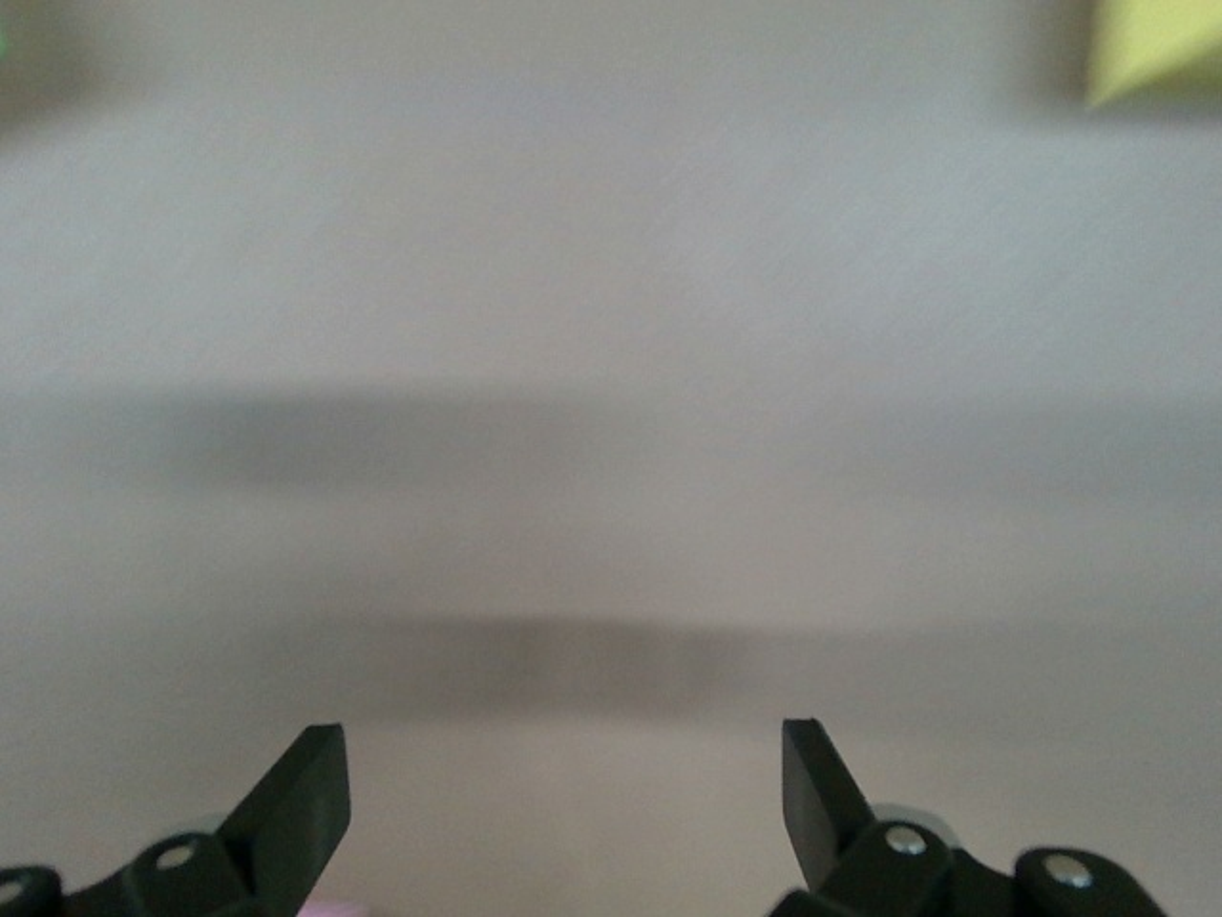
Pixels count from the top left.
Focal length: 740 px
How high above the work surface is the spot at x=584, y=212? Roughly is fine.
Measured up from the work surface, the spot at x=584, y=212 is at 0 millimetres.
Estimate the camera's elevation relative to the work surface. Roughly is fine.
The lens's height over the work surface is 225 millimetres.
